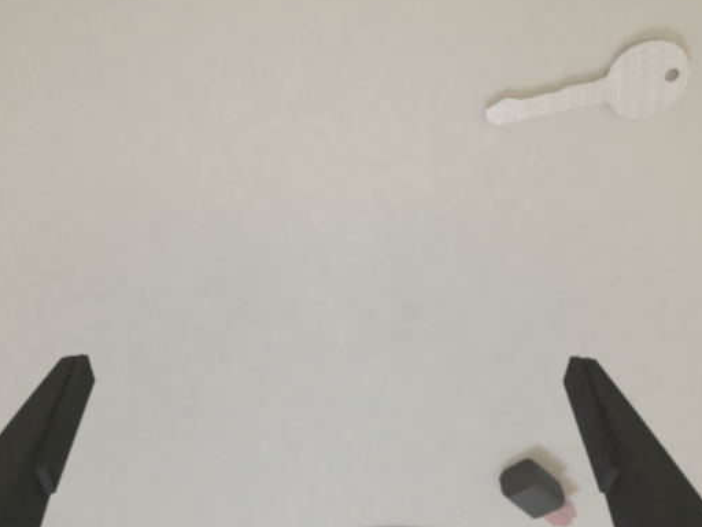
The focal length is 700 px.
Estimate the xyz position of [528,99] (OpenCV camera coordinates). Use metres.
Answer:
(0.050, -0.047, 0.200)

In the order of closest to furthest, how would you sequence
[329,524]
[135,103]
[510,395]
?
1. [135,103]
2. [510,395]
3. [329,524]

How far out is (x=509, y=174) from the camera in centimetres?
21.7

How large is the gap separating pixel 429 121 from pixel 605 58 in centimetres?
5.1

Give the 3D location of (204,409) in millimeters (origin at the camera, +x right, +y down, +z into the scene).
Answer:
(-58, 58, 281)

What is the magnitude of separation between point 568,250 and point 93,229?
157 mm

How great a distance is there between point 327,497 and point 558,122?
196 mm

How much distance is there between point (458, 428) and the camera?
28.7cm

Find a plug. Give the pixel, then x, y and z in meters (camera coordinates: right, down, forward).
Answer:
(536, 493), at (0.077, 0.095, 0.290)

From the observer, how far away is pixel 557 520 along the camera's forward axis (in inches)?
11.96

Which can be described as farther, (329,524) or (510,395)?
(329,524)

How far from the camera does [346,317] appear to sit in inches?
9.91

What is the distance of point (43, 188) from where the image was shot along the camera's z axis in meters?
0.220

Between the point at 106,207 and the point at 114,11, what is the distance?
6.3 centimetres

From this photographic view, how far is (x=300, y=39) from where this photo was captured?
0.192 meters

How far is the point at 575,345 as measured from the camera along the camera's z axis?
10.21 inches

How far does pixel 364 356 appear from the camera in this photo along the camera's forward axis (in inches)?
10.35
